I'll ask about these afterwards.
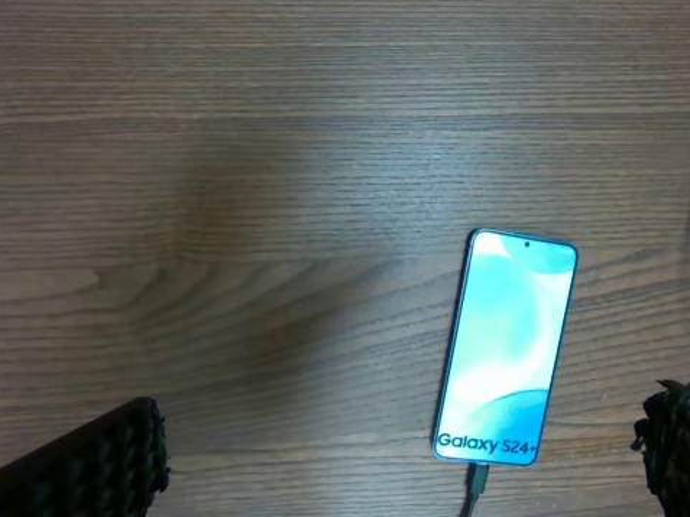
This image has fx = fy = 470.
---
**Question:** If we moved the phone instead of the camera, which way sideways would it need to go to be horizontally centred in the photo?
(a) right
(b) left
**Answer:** (b) left

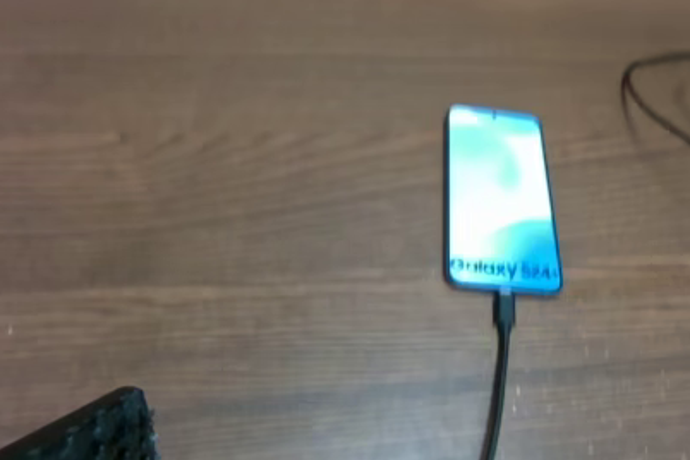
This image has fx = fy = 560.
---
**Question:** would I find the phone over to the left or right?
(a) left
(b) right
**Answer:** (b) right

